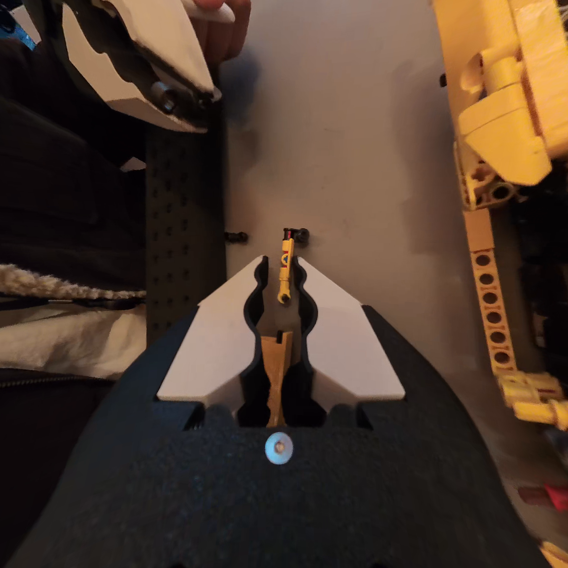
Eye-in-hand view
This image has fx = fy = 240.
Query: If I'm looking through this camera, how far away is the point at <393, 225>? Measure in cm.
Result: 12.9 cm
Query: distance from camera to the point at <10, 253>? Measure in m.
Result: 0.188 m
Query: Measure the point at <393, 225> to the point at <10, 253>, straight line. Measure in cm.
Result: 28.1 cm
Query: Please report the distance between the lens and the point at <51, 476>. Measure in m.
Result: 0.176 m
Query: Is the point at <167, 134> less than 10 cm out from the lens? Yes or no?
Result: No
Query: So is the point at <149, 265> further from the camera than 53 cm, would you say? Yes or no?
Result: No
